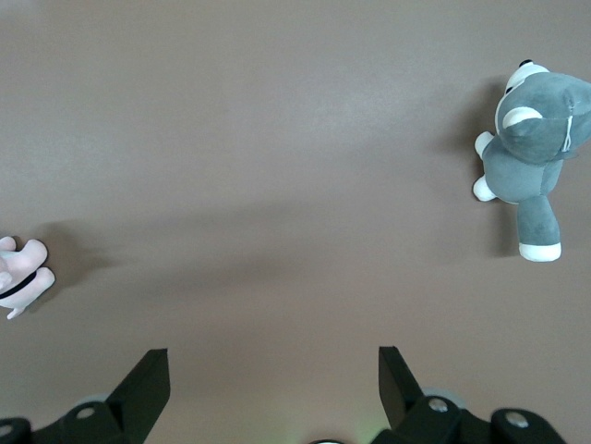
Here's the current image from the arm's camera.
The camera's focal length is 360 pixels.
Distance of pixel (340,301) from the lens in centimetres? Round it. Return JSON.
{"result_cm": 64}

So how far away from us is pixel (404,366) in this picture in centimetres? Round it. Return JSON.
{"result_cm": 13}

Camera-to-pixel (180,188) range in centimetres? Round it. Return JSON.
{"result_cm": 61}

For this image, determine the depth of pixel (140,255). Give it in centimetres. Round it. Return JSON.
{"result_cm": 64}

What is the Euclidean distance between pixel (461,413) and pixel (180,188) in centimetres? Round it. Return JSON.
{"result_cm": 58}

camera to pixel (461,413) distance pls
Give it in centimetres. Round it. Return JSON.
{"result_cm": 10}

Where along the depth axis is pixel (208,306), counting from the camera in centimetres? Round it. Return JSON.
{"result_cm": 65}

